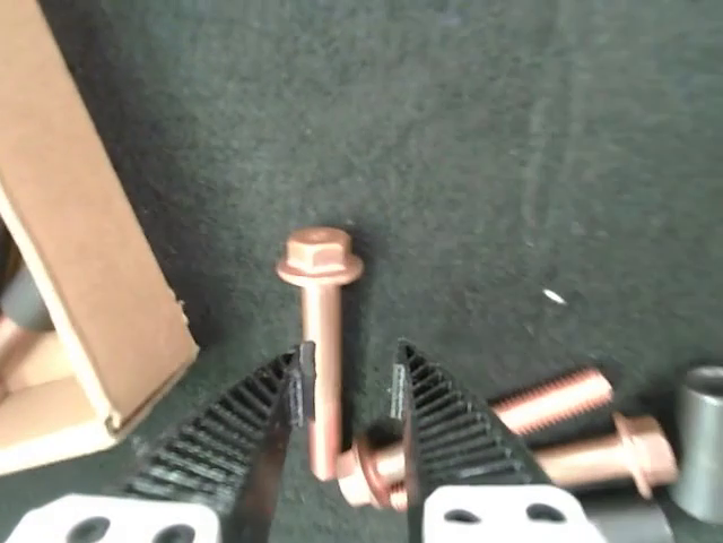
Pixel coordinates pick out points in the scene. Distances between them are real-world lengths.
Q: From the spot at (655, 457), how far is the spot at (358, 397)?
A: 7.9 cm
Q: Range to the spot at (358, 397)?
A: 15.2 cm
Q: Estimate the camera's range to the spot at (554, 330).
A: 12.9 cm
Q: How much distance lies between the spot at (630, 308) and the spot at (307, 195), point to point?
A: 8.2 cm
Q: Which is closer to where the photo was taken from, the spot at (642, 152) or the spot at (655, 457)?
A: The spot at (642, 152)
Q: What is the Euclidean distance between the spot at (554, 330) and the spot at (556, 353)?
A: 0.7 cm
